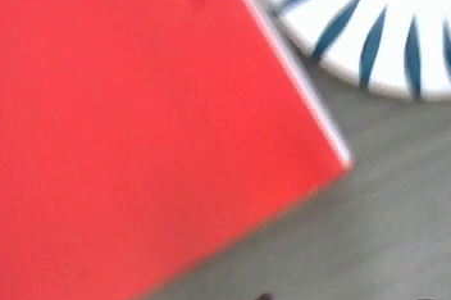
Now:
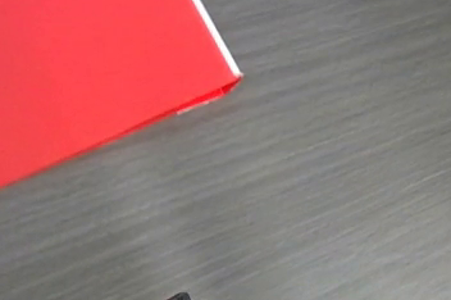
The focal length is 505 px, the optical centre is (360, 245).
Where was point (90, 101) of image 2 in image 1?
[184, 216]
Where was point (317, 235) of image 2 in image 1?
out of view
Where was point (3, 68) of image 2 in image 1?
[96, 187]
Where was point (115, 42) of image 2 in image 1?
[205, 141]
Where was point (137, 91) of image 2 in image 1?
[233, 198]
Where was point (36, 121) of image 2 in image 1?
[133, 243]
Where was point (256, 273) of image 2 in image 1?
out of view
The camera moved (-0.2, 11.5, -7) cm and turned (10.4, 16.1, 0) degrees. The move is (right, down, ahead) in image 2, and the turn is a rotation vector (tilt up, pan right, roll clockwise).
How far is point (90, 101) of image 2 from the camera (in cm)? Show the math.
In image 1: (184, 216)
Lens distortion: small
Without the rotation = (184, 216) rotated by (-10.4, -16.1, 0) degrees = (0, 311)
Shift in y = 311 - 101 = 210 px
Pixels from centre = 311 - 245 = 66 px
Depth = (focal length * move down - pixels from centre * move ahead) / shift = (505 * 11.5 - 66 * (-7)) / 210 = (5807.5 - (-462)) / 210 = 6269.5 / 210 = 29.9 cm
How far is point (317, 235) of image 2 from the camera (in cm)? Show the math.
In image 1: out of view, so can't triangulate
Depth ≈ 34.1 cm
